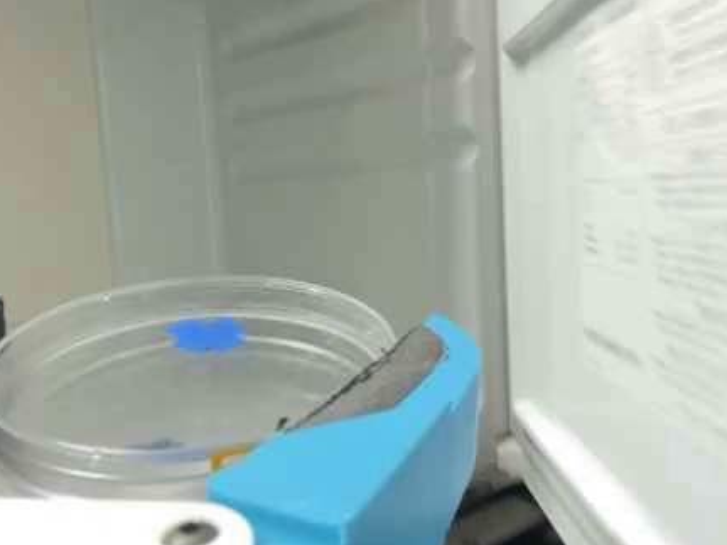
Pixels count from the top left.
Input: Which is farther away in this picture, the point at 702,419 or the point at 449,166?
Output: the point at 449,166
Input: How far is the point at 245,110 from me, looking through this camera?
Output: approx. 537 mm
Input: Which of the two, the point at 656,26 or the point at 528,432, is further from the camera?
Output: the point at 528,432
Input: Less than 100 mm between the lens and the point at 651,280? True or false?
Output: false
Input: Checking: how far is the point at 656,26 from the point at 528,432?
Output: approx. 194 mm
